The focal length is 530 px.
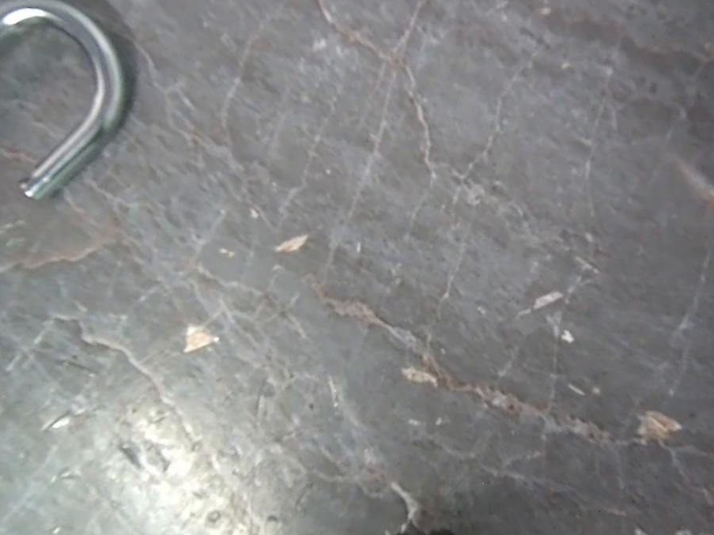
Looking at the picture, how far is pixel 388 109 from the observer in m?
0.100

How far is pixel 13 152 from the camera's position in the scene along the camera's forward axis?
109 millimetres

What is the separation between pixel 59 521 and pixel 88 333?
0.034m

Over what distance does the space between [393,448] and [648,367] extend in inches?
2.00

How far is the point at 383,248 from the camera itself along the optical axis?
0.330ft

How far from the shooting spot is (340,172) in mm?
102

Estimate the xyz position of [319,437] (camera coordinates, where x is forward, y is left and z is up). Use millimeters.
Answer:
(103, 6, -30)

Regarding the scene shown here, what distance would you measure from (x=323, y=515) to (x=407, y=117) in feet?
0.238

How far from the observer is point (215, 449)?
4.13 inches

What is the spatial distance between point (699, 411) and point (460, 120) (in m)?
0.069

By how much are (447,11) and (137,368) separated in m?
0.086

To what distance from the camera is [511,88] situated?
9.7 cm

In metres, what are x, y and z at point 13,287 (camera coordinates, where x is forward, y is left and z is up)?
(0.109, 0.063, -0.003)

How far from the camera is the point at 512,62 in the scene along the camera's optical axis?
0.319 feet

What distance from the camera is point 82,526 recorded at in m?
0.108

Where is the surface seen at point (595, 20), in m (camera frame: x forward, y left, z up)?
(0.095, -0.045, 0.044)

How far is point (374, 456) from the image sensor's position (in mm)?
101
